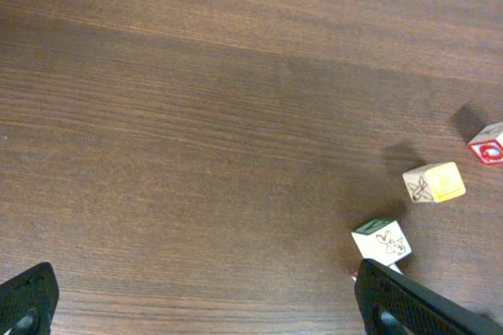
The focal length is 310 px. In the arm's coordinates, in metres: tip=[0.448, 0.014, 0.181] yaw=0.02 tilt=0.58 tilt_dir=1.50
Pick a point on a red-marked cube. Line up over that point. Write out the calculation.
Red-marked cube: pixel (489, 144)
Going straight down, the gripper lands at: (196, 231)
Offset right in the picture ≈ 0.279 m
Offset up in the picture ≈ 0.083 m
Picture right, in the arm's axes = (cos(yaw), sin(yaw)) = (cos(0.02), sin(0.02)) = (1.000, 0.020)
Picture up, in the arm's axes = (-sin(yaw), cos(yaw)) = (-0.020, 1.000)
Move = offset right * picture right + offset up * picture up = 0.279 * (1.000, 0.020) + 0.083 * (-0.020, 1.000) = (0.277, 0.089) m
New position = tip + move = (0.448, 0.014) + (0.277, 0.089) = (0.725, 0.103) m
Distance to move = sqrt(0.277^2 + 0.089^2) = 0.291 m
Lined up to begin with (within 0.02 m)? 0.291 >= 0.02, so no
